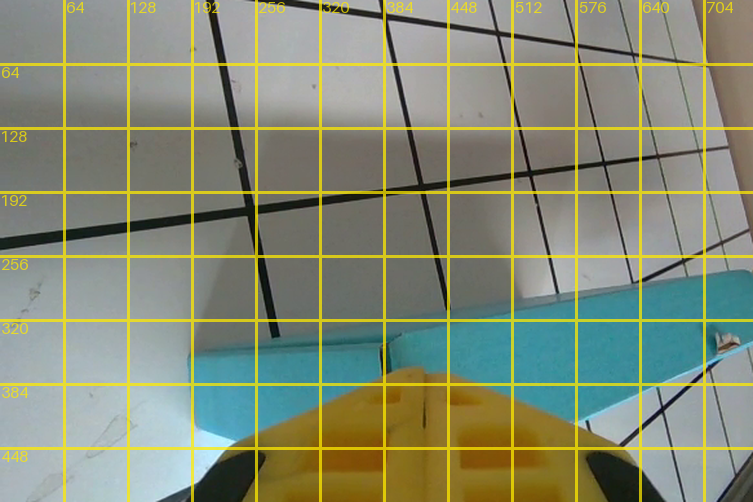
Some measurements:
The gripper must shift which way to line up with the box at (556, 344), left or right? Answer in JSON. {"value": "right"}
